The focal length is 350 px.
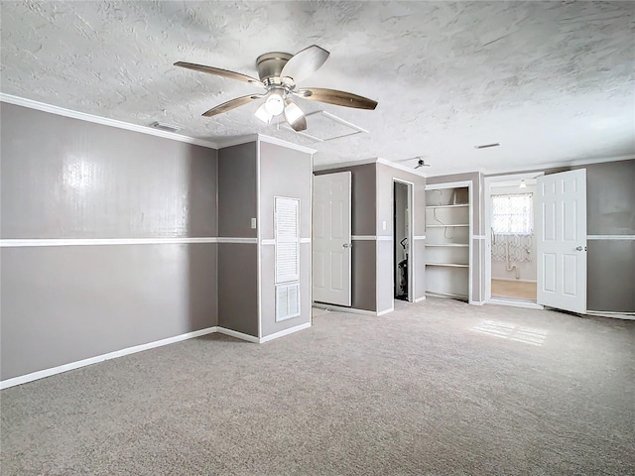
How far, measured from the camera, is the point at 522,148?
14.2ft

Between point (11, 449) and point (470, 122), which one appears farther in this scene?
point (470, 122)

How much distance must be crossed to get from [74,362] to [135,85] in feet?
7.95

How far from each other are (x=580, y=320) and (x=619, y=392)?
2508 millimetres

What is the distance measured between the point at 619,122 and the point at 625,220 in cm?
227

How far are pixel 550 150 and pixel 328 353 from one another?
3.79 metres

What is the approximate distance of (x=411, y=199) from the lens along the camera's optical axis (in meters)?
6.08

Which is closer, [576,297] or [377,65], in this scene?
[377,65]

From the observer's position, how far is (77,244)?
314 cm

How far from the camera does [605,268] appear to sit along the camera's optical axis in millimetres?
5012

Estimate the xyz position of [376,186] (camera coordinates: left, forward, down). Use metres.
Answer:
(-0.86, 5.11, -0.75)

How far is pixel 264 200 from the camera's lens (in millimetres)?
3922

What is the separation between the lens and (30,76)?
2.37m

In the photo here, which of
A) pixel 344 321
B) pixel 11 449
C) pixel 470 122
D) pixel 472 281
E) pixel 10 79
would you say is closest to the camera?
pixel 11 449

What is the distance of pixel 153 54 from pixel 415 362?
10.3 ft

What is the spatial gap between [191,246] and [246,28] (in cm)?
275

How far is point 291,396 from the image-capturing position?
2.58m

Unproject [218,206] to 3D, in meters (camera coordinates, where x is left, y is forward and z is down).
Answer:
(1.20, 4.25, -0.38)

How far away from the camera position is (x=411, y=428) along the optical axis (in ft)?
7.02

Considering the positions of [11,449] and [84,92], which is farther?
[84,92]

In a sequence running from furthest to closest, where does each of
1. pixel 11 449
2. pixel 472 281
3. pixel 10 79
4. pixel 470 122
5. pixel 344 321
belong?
1. pixel 472 281
2. pixel 344 321
3. pixel 470 122
4. pixel 10 79
5. pixel 11 449

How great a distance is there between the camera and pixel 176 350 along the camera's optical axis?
3570mm

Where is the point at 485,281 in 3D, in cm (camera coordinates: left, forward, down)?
(-286, 596, 74)
